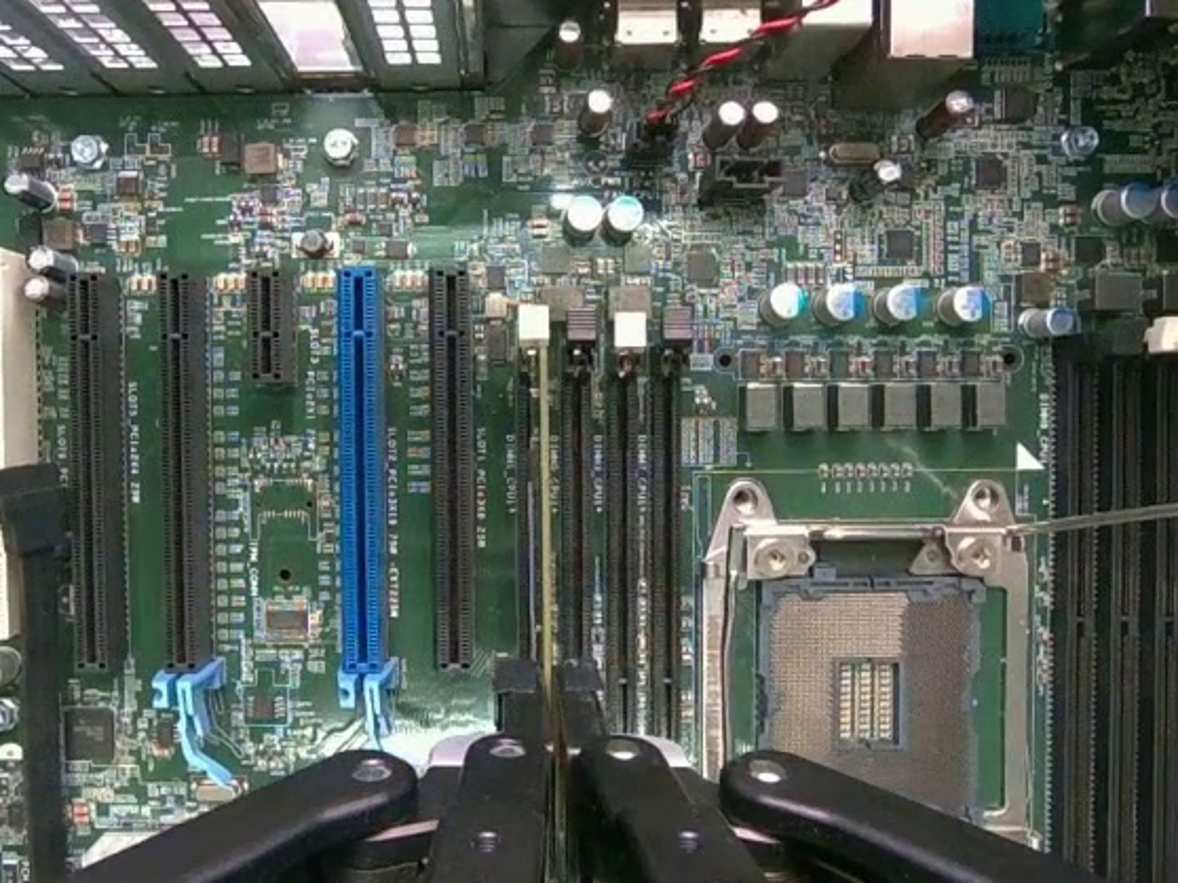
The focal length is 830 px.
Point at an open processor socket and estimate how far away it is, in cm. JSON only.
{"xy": [860, 670], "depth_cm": 19.3}
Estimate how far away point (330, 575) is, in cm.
19.5
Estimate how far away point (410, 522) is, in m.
0.194
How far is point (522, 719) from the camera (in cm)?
12.2
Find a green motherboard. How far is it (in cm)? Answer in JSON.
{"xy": [292, 518], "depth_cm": 19.5}
